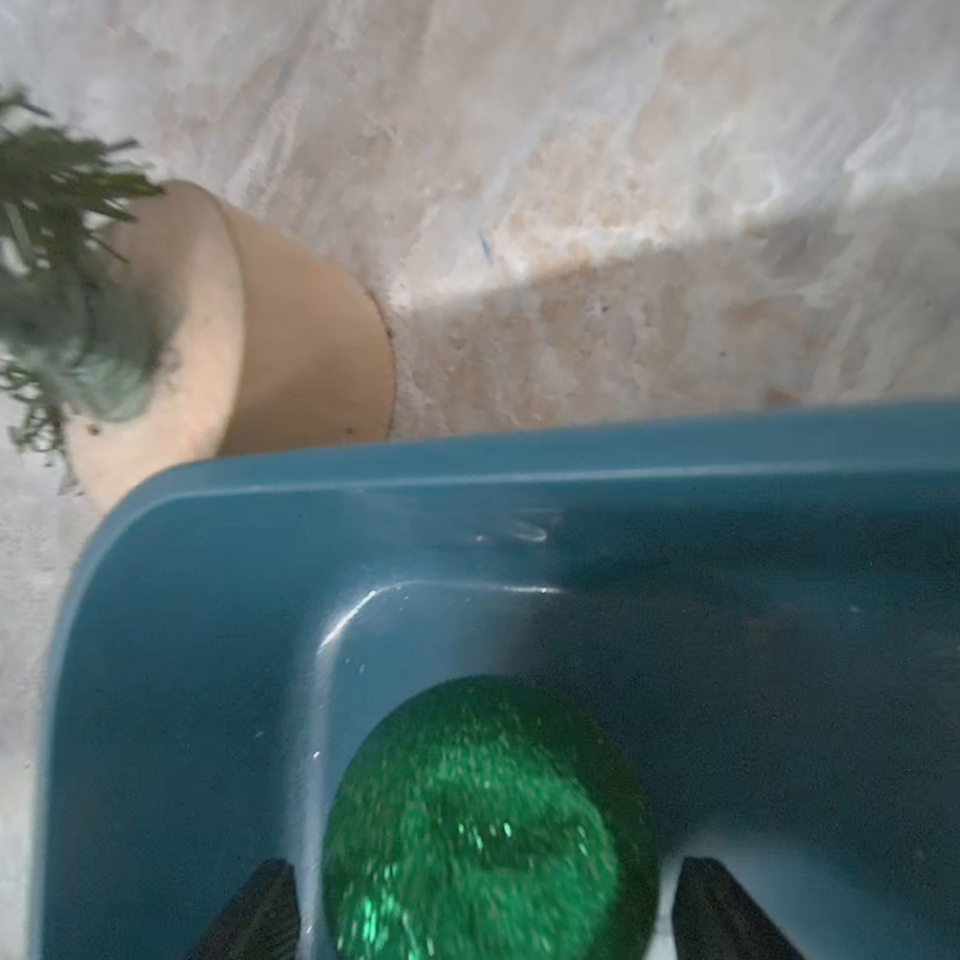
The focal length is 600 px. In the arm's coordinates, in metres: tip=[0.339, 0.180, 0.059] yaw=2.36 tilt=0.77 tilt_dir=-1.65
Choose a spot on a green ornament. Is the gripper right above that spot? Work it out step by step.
Green ornament: at (489, 835)
Spot straight below the gripper: (491, 879)
Gap right in the picture ≈ 0.004 m
Gap up in the picture ≈ 0.008 m
Picture right, in the arm's axes = (cos(yaw), sin(yaw)) = (cos(2.36), sin(2.36)) = (-0.710, 0.704)
Picture up, in the arm's axes = (-sin(yaw), cos(yaw)) = (-0.704, -0.710)
Move = gap right · picture right + gap up · picture up = 0.004 · (-0.710, 0.704) + 0.008 · (-0.704, -0.710) = (-0.008, -0.003) m
Target = tip + move = (0.339, 0.180) + (-0.008, -0.003) = (0.331, 0.177) m
Distance to move = √((-0.008)² + (-0.003)²) = 0.009 m
Lined up (within 0.02 m)? 0.009 < 0.02, so yes
